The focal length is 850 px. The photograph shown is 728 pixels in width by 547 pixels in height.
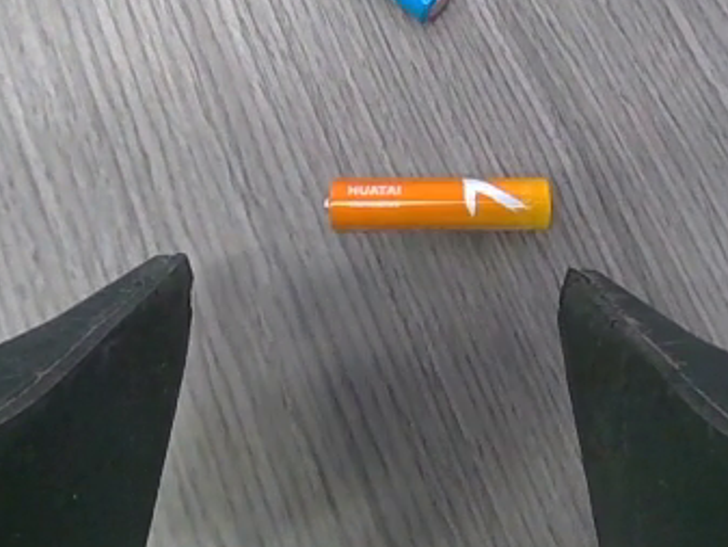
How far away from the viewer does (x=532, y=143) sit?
0.17m

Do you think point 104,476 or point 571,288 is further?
point 571,288

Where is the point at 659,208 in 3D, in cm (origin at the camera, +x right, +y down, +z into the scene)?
(5.9, -1.3, 16.6)

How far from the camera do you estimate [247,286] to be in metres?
0.17

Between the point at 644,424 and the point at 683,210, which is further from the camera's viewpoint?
the point at 683,210

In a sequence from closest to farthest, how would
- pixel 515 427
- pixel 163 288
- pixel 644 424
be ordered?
pixel 644 424
pixel 163 288
pixel 515 427

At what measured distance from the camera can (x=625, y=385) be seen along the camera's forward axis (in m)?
0.11

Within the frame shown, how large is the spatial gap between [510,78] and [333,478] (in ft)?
0.28

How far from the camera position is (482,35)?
17.4cm

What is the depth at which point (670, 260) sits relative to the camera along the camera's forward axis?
0.539ft

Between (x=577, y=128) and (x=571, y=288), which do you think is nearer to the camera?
(x=571, y=288)

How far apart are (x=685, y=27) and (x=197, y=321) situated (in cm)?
11.7

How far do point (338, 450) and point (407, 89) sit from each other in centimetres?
7.3

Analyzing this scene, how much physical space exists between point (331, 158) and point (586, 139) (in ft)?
0.17

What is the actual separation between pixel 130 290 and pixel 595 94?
10.1 cm

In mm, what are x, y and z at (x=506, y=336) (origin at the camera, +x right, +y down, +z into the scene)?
(28, 12, 165)

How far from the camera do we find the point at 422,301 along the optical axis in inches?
6.58

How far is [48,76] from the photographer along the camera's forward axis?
18.0cm

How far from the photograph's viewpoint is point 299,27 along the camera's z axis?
17.7 cm

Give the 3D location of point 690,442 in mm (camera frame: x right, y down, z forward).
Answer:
(33, 17, 88)

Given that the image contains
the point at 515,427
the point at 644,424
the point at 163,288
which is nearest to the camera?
the point at 644,424

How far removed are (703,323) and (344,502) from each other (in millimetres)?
76

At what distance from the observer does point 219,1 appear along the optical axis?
7.07 inches
